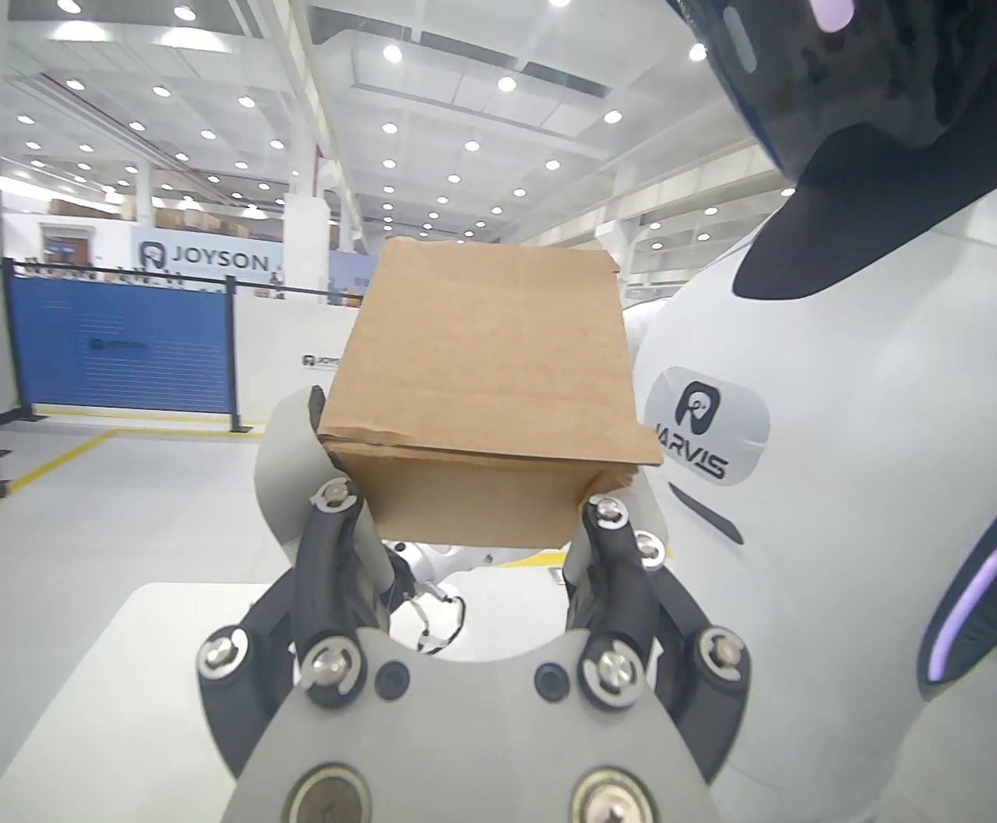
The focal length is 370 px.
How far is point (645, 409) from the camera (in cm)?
28.4
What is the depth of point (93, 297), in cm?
242.8
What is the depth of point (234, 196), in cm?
571.0
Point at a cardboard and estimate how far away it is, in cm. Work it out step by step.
Pixel: (479, 407)
Opposite edges: (332, 385), (634, 404)
Span in the image = sqrt((634 - 332)^2 + (404 - 385)^2) = 303 px
Physical span: about 7.8 cm
Depth = focal length * physical span / span in the image = 370 * 7.8 / 303 = 9.5 cm
